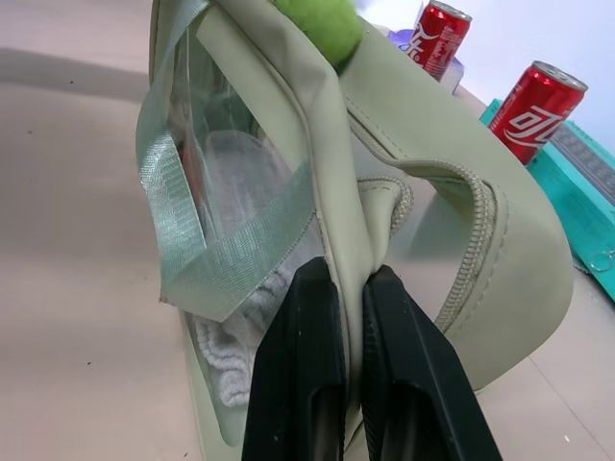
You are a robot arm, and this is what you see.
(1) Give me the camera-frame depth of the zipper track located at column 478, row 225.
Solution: about 8.5 cm
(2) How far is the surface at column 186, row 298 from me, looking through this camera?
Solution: about 14.3 cm
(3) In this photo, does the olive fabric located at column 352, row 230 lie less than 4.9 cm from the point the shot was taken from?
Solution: no
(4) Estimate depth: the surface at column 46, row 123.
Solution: about 29.9 cm
